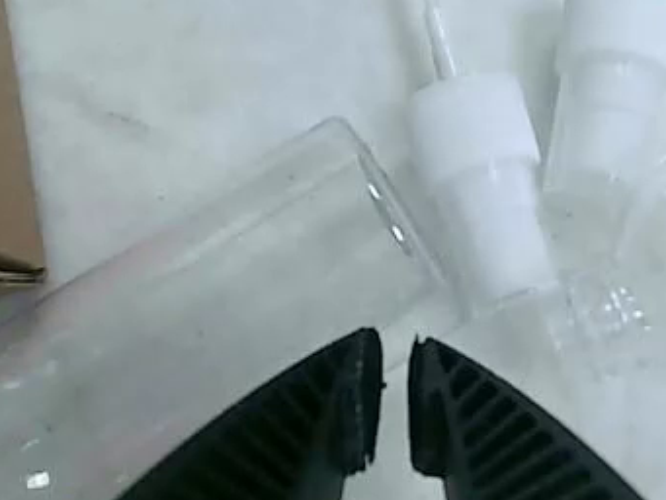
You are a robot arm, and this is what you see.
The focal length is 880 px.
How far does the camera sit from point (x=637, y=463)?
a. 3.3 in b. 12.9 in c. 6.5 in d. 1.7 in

c.

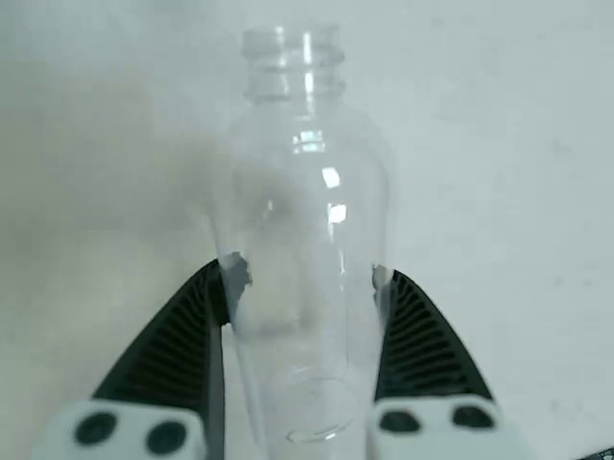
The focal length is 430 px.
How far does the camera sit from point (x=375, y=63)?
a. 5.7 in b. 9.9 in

a.

